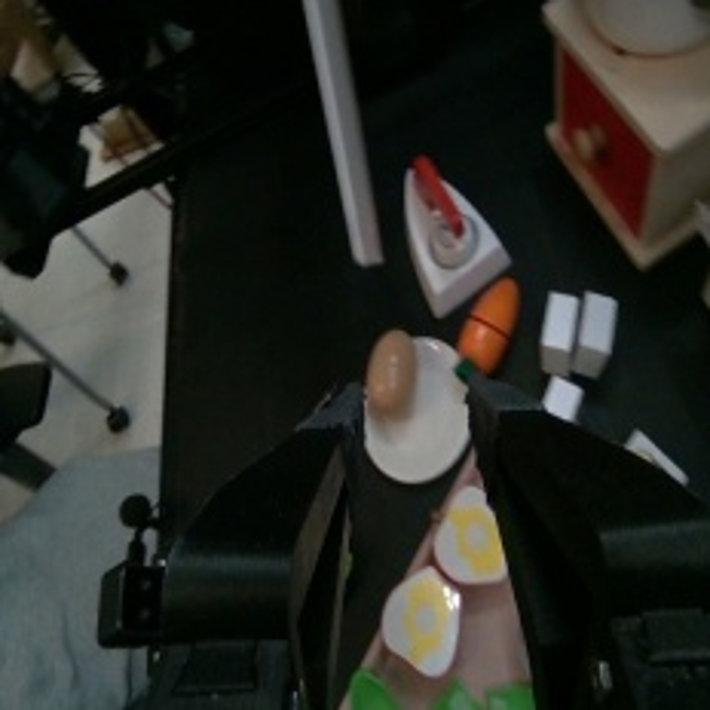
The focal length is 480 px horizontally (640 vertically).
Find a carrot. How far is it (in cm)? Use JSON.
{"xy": [491, 322], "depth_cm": 39.3}
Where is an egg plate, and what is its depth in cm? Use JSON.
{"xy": [417, 442], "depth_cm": 40.7}
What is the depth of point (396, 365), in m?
0.40
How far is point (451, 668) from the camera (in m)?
0.34
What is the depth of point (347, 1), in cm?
52.2
